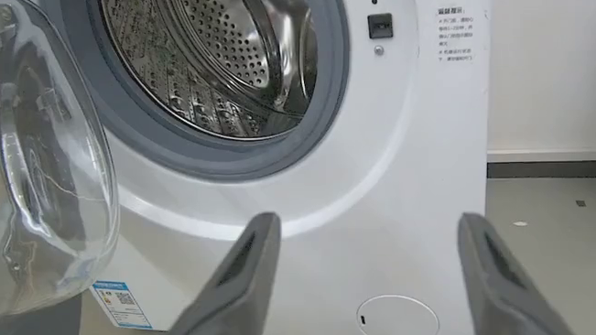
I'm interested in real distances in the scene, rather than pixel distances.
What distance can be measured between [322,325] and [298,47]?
0.500 meters

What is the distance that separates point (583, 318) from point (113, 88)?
743mm

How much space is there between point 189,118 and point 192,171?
11.3 cm

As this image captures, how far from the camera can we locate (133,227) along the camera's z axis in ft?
2.107

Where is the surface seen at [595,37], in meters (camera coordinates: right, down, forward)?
(0.551, -0.246, 0.782)

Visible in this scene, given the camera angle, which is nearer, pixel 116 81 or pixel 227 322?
pixel 227 322

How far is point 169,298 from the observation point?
0.709m

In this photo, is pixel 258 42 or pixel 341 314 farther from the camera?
pixel 258 42

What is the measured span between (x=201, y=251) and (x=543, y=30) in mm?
722

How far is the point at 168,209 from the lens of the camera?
628 millimetres

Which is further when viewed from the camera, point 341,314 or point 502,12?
point 502,12

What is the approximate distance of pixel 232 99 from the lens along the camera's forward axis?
0.866 meters

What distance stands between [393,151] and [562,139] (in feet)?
2.086

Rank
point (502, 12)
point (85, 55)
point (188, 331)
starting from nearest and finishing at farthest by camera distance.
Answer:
point (188, 331) < point (85, 55) < point (502, 12)

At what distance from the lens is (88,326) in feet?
2.845

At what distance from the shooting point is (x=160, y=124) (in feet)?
2.049

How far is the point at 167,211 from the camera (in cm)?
62.9

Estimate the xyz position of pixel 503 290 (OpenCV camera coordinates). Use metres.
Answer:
(0.039, 0.024, 0.081)

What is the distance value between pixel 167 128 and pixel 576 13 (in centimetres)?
72.8

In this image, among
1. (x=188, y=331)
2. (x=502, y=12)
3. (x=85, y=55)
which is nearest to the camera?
(x=188, y=331)

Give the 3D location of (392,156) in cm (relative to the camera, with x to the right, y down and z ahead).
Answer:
(9.9, -1.3, 46.6)

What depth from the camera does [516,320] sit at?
7.4 centimetres

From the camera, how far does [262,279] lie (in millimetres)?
96
